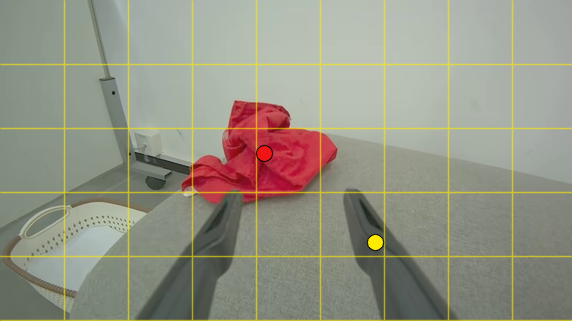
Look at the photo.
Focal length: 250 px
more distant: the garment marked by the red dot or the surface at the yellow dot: the garment marked by the red dot
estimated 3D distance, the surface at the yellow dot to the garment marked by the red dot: 0.238m
